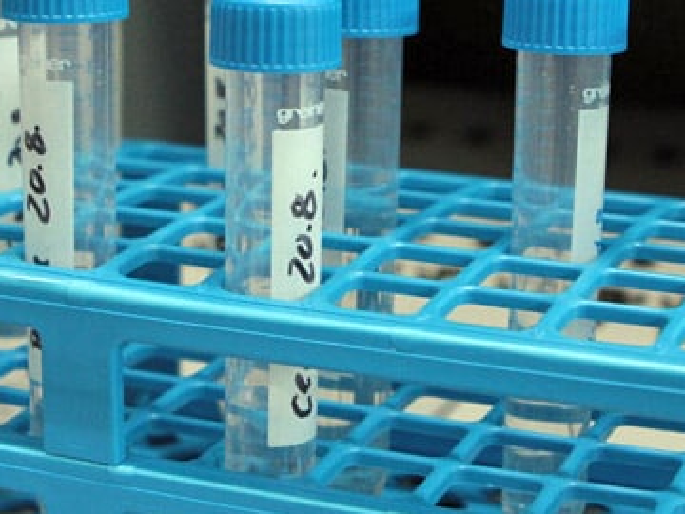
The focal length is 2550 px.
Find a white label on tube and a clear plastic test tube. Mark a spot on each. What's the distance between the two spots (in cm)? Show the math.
White label on tube: at (295, 273), depth: about 44.1 cm
Clear plastic test tube: at (274, 250), depth: about 43.9 cm
Offset in the image plane: about 0.5 cm
Depth offset = 44.1 - 43.9 = 0.2 cm
Distance = sqrt(offset in the image plane^2 + depth offset^2) = sqrt(0.5^2 + 0.2^2) = 0.5 cm
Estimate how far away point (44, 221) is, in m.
0.46
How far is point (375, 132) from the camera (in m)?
0.50
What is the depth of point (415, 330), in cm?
41.6
